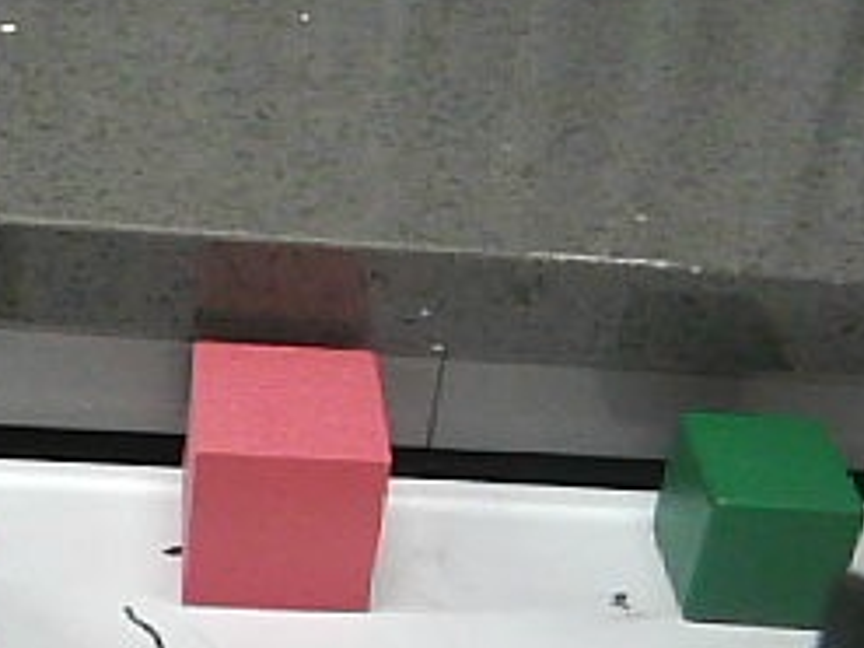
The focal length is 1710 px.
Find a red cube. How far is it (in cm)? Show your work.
Pixel: (292, 450)
Edges: (280, 608), (292, 350)
Apparent size = √((292 - 280)² + (608 - 350)²) = 258 px
Actual size ≈ 8.1 cm
Distance = focal length · actual size / apparent size = 1710 · 8.1 / 258 = 53.7 cm
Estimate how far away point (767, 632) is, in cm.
55.1
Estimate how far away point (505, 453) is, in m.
0.603
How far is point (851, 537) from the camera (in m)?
0.532
